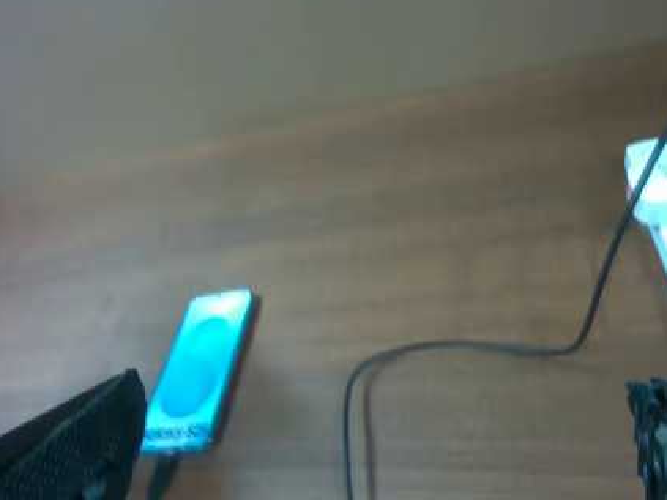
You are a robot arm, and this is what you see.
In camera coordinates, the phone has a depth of 399 mm.
